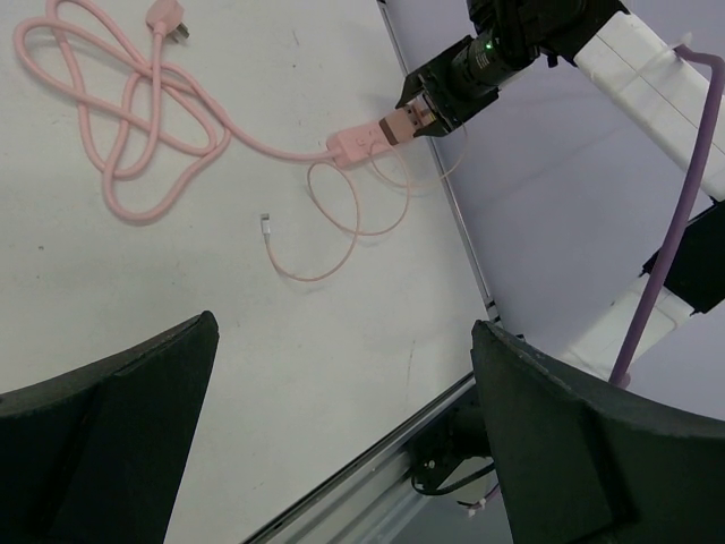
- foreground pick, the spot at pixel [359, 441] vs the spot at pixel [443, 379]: The spot at pixel [359, 441].
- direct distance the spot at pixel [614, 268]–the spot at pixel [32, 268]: 74.9 cm.
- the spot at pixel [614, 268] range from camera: 70.1 cm.
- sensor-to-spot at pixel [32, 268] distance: 32.6 cm.
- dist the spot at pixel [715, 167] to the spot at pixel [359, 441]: 42.6 cm.
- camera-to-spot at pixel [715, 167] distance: 35.7 cm.
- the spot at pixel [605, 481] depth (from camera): 6.7 cm.
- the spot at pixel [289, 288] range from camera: 48.7 cm.
